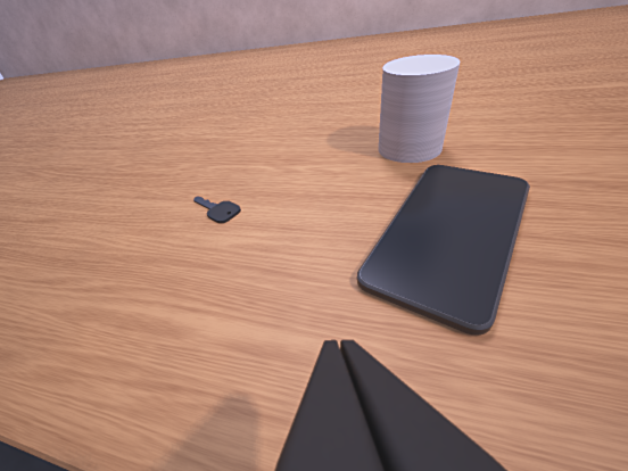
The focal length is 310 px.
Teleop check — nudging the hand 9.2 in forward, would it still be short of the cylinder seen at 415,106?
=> no
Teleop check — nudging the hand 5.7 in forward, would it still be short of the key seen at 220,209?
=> yes
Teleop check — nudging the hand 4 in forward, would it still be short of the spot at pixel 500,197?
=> yes
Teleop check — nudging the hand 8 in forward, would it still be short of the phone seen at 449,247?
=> no
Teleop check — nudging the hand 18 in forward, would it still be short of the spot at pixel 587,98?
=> no
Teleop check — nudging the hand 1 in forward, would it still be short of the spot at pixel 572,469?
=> no
